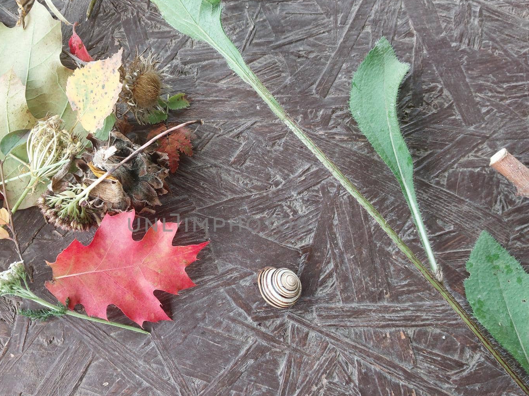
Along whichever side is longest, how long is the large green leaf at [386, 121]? 11.2 centimeters, roughly.
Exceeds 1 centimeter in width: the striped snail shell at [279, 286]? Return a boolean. True
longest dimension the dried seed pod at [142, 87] I make the dried seed pod at [142, 87] about 3.3 centimeters.
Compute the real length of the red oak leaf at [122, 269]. It's 8.1 centimeters long.
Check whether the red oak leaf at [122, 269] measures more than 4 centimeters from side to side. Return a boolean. True
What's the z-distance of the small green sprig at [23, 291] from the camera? Close to 23.0 centimeters.
